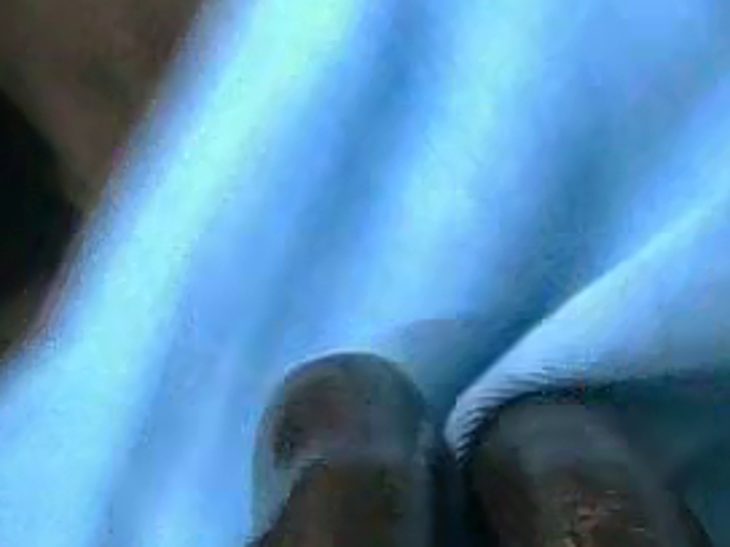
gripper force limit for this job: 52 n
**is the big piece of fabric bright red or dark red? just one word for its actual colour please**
blue

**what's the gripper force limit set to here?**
the gripper force limit is set to 52 n.

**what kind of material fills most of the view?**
light blue fabric

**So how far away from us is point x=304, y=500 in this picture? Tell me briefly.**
7.2 cm from the camera.

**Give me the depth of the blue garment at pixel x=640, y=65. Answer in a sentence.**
The depth is 10.6 cm.

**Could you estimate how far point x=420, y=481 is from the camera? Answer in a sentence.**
It's roughly 7.8 cm from the lens.

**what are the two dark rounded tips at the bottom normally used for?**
they look like gripper fingertips, which are used for grasping and holding things.

